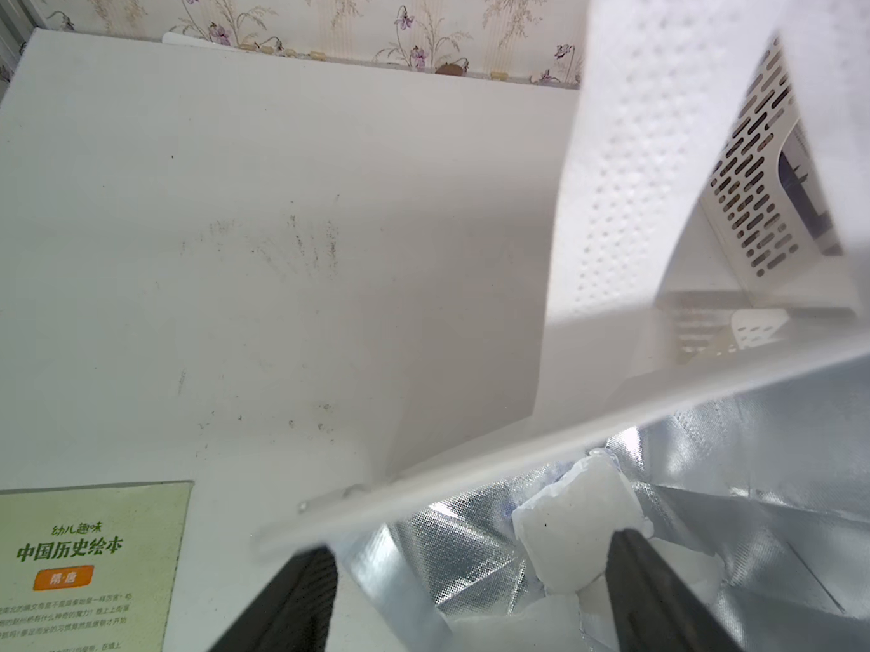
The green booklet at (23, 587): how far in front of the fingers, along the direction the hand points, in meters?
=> 0.095m from the fingertips.
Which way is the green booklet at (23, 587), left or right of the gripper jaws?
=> Left, I think.
